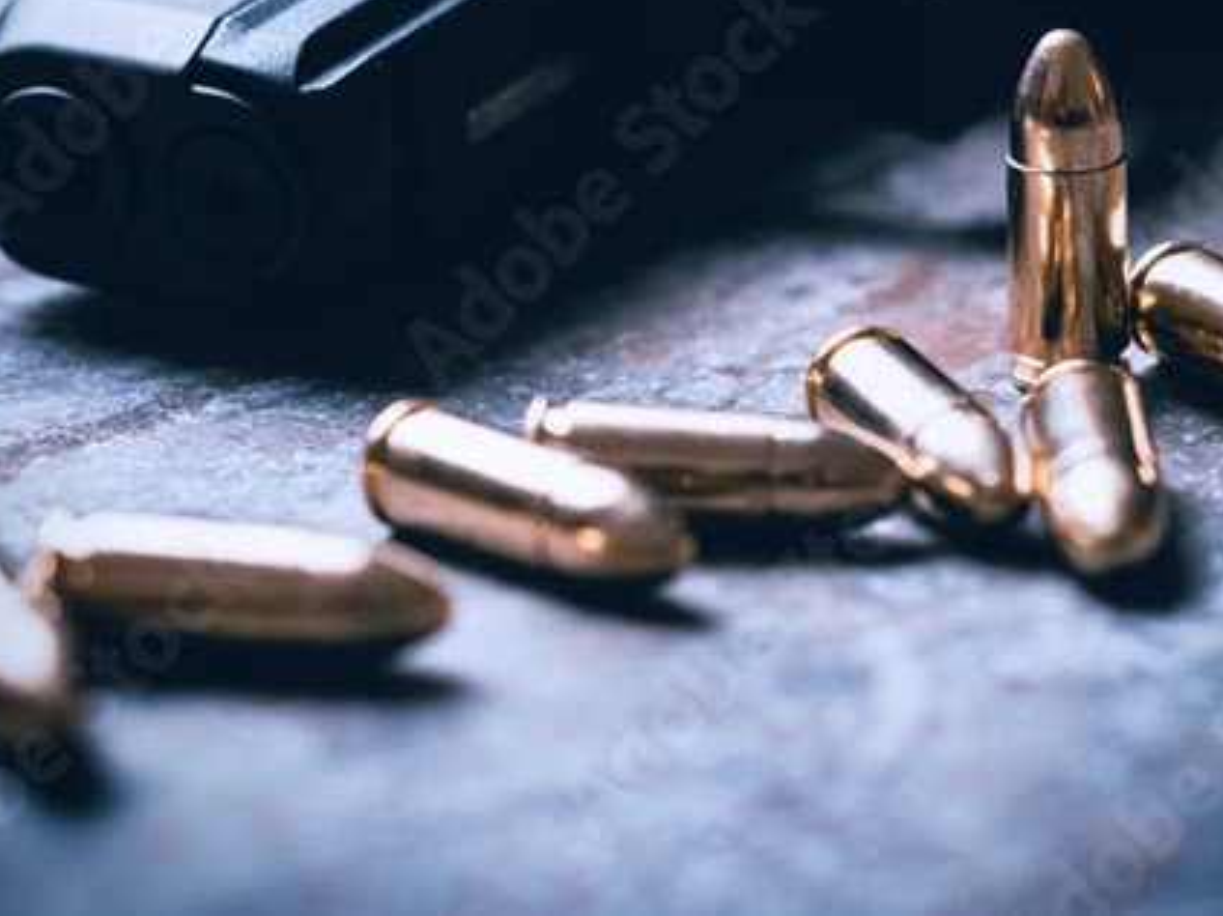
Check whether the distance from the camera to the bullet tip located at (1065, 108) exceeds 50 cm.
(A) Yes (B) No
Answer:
(B) No
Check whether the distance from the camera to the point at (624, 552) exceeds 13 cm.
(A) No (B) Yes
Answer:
(B) Yes
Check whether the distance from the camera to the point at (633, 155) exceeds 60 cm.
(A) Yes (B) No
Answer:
(B) No
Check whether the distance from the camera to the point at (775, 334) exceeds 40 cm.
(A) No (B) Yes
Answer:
(A) No
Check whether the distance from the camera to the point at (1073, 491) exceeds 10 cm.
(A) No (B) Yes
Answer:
(B) Yes
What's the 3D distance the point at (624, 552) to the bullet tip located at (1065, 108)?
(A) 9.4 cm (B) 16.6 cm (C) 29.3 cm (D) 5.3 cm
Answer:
(D) 5.3 cm
